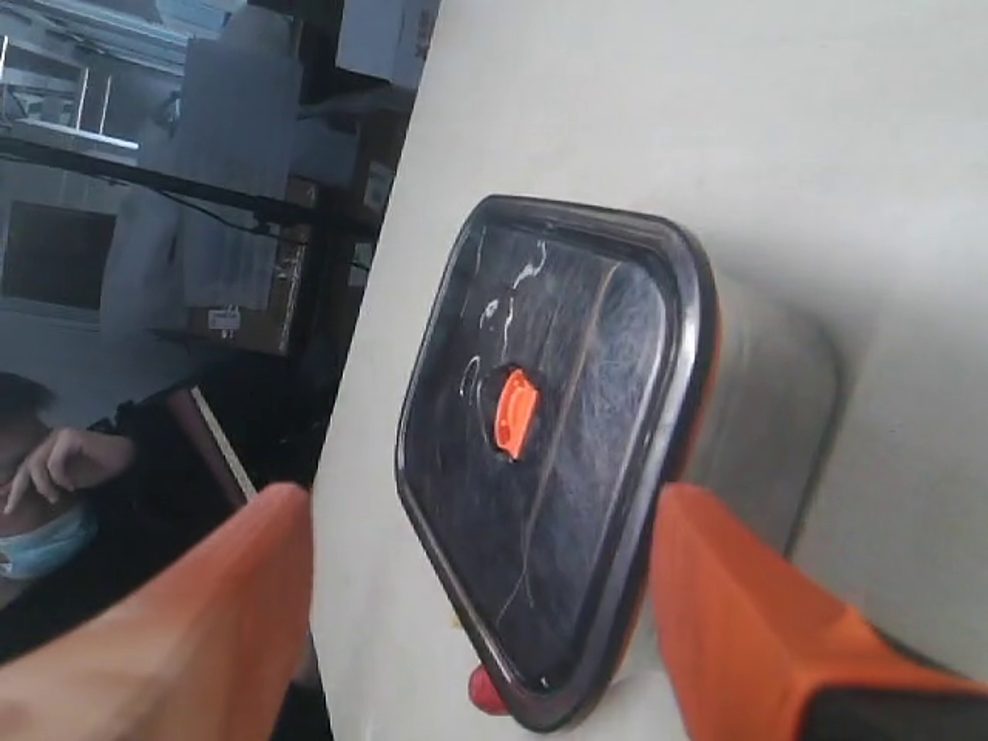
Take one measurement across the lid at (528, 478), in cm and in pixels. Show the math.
True span ≈ 15.1 cm
Edge pixels: (476, 652), (611, 211)
Span in the image = √((611 − 476)² + (652 − 211)²) = 461 px
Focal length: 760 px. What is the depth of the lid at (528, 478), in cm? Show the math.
Depth = focal length × true span ÷ span in the image = 760 × 15.1 ÷ 461 = 24.9 cm
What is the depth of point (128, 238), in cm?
188.8
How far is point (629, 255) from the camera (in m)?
0.226
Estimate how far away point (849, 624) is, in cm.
8.0
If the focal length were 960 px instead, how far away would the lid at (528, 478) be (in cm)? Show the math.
Depth = focal length × true span ÷ span in the image = 960 × 15.1 ÷ 461 = 31.4 cm
